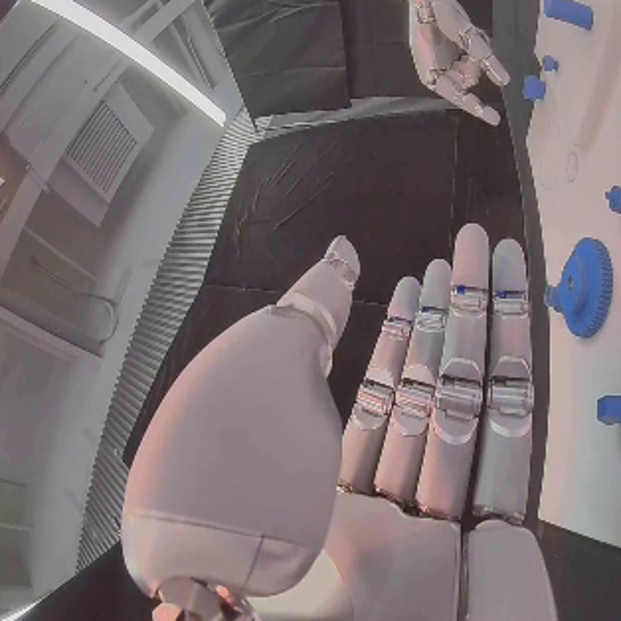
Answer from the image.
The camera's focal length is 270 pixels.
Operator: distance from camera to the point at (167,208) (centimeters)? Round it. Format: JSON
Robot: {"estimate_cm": 185}
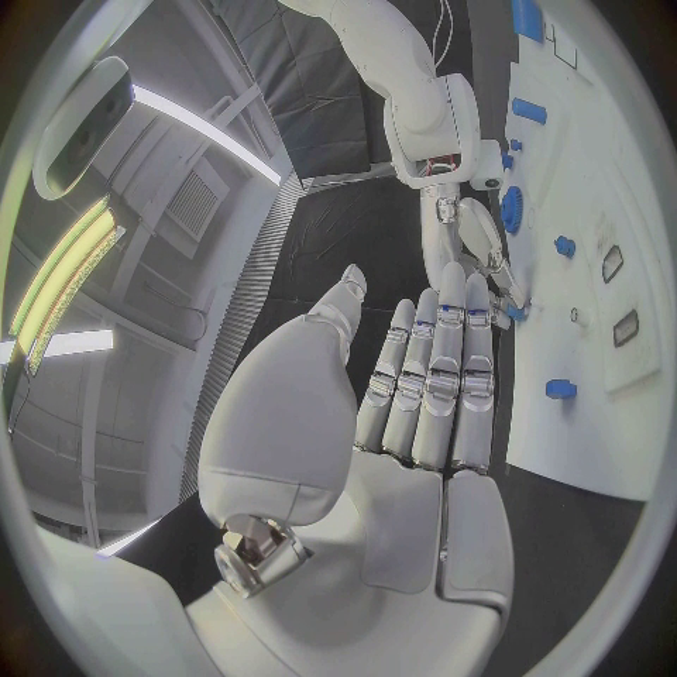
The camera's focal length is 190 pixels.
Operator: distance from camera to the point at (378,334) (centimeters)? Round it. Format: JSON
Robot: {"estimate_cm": 80}
